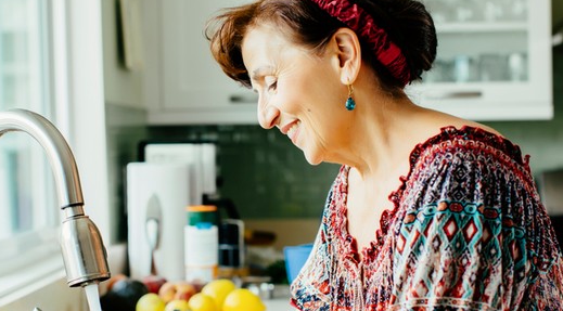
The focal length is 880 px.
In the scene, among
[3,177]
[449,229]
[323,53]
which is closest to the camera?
[449,229]

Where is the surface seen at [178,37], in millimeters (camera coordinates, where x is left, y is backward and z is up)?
(369, -3144, 423)

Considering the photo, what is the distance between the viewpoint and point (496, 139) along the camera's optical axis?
1296mm

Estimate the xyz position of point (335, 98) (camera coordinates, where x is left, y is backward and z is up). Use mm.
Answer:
(-88, -1446, 94)

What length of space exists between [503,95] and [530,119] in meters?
0.32

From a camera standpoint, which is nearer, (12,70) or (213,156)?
(12,70)

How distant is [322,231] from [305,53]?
14.8 inches

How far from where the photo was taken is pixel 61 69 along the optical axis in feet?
8.58

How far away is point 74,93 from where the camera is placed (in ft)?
8.62

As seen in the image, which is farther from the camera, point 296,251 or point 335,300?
point 296,251

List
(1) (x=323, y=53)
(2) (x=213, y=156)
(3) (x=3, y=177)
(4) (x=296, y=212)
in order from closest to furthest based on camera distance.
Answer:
1. (1) (x=323, y=53)
2. (3) (x=3, y=177)
3. (2) (x=213, y=156)
4. (4) (x=296, y=212)

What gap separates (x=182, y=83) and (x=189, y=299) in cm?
104

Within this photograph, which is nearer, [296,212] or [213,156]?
[213,156]

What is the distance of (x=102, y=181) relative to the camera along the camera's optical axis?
8.61 ft

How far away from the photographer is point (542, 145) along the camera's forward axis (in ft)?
11.5

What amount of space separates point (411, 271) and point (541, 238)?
205mm

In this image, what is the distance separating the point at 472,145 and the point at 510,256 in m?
0.17

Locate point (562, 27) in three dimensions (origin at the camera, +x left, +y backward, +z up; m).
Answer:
(-0.99, -3.15, 0.45)

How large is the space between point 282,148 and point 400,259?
2.36m

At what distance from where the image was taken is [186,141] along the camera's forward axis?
2919mm

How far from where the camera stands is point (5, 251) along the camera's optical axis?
219cm

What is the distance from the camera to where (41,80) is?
258 cm

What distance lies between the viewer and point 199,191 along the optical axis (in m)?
2.85
